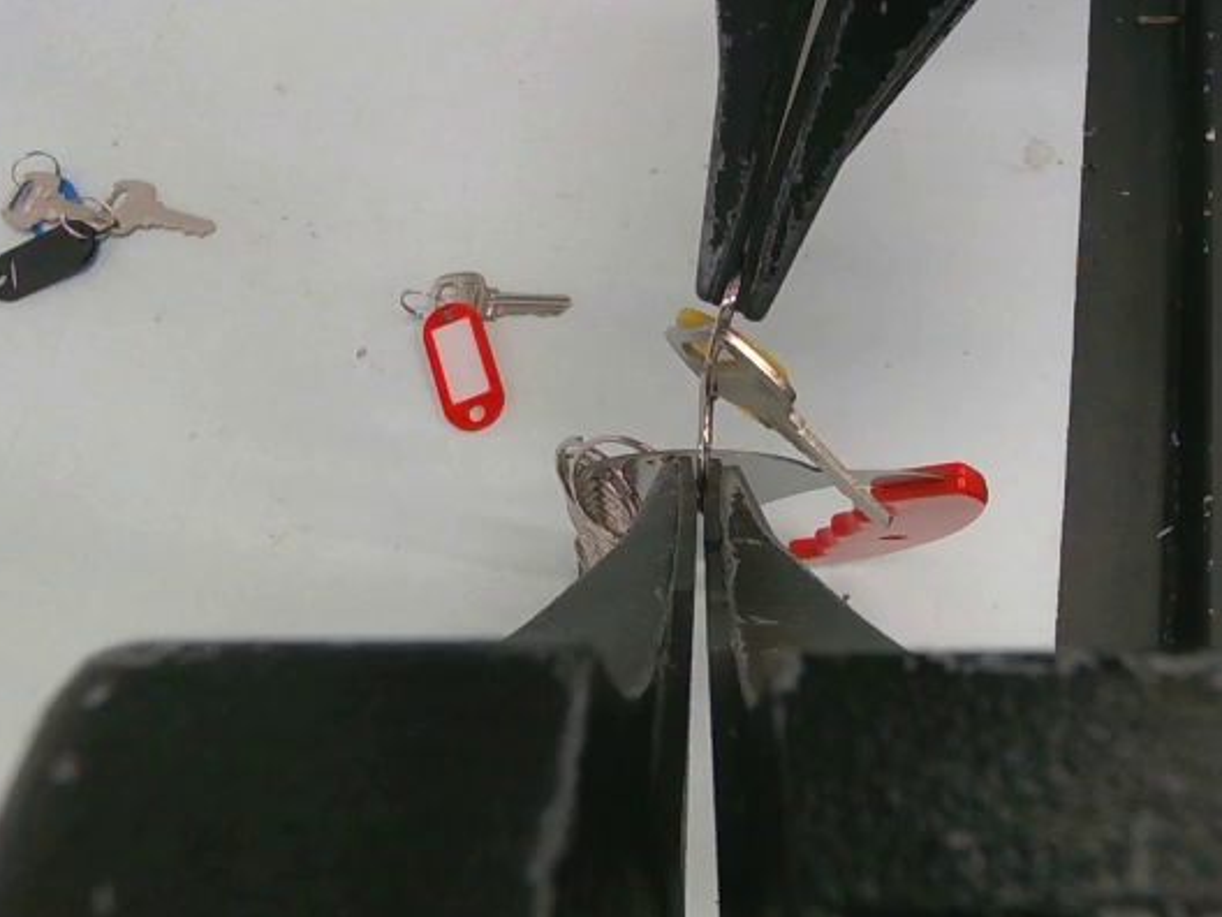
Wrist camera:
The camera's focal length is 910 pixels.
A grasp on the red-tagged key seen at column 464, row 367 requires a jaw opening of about 2.2 centimeters.
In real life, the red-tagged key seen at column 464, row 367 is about 4.8 centimeters long.
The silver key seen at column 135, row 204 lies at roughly 36.4 centimeters from the camera.
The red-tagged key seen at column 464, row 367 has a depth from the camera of 31.8 centimeters.
